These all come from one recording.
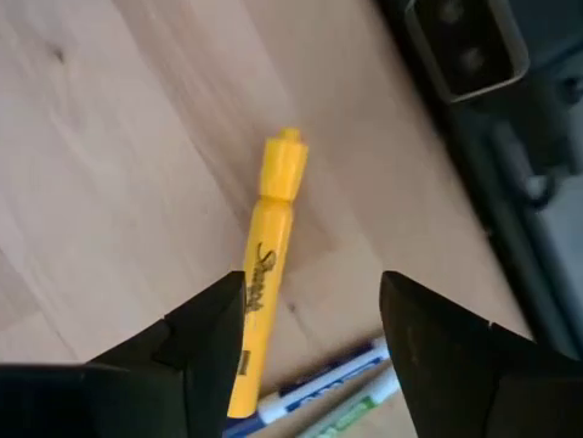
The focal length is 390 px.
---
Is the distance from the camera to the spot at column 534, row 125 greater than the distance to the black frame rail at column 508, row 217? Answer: Nope
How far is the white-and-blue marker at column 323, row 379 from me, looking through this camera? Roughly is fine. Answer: 0.18 metres
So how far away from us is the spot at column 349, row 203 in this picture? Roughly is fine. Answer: 0.18 metres
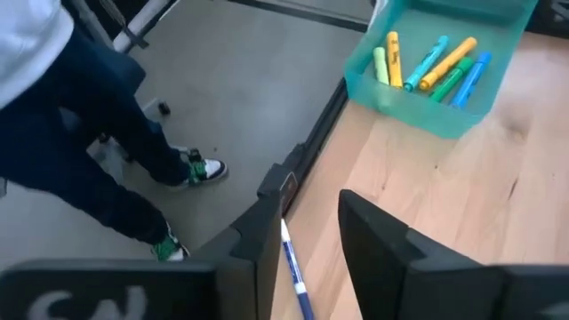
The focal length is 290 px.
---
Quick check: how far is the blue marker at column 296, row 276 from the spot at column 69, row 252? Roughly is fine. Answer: 1.35 metres
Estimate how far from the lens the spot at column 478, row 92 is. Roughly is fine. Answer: 0.41 metres
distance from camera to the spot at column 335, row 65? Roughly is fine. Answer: 1.58 metres
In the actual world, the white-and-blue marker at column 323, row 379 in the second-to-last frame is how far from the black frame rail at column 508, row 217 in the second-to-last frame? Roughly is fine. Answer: 0.11 metres
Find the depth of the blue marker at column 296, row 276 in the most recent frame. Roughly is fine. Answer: 0.33 metres
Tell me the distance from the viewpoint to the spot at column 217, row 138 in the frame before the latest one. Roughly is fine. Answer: 0.17 metres
